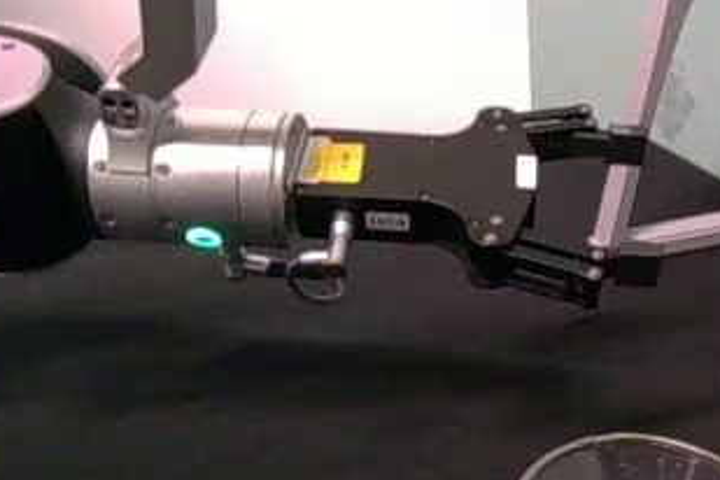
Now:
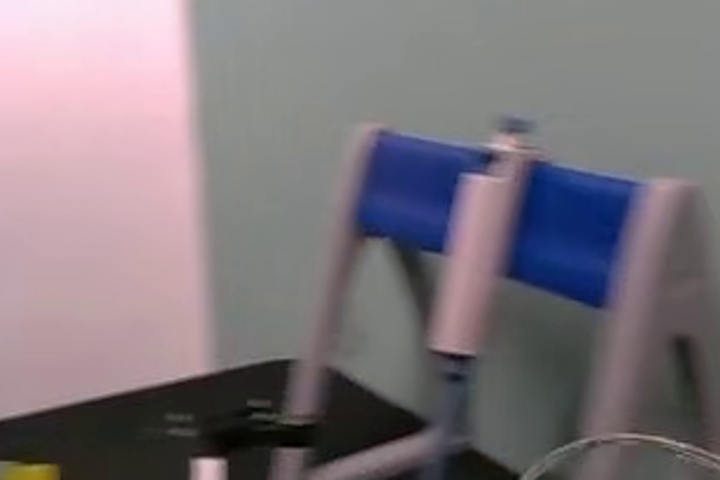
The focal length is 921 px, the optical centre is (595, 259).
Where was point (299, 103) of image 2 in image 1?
out of view
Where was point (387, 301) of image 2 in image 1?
[719, 62]
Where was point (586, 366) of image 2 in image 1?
out of view
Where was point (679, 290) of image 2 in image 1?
out of view
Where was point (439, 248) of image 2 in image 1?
out of view
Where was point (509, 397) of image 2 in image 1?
out of view
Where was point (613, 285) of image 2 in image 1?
out of view
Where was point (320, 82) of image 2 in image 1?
out of view
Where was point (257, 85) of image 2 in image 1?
out of view
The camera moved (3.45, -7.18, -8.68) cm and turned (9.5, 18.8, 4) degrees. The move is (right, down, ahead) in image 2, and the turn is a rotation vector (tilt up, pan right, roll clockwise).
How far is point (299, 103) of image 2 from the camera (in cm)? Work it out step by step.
Match in image 1: out of view, so can't triangulate
Depth ≈ 89.6 cm
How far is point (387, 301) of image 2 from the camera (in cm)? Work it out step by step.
Match in image 1: (719, 62)
Lens distortion: small
Corrected for the turn = (719, 62) rotated by (-9.5, -18.8, -4) degrees = (405, 220)
Shift in y = 220 - 301 = -81 px
Pixels from centre = 220 - 259 = -39 px
Depth = (focal length × move down - pixels from centre × move ahead) / shift = (921 × (-7.18) - (-39) × (-8.68)) / (-81) = (-6612.78 - 338.52) / (-81) = -6951.3 / (-81) = 85.8 cm
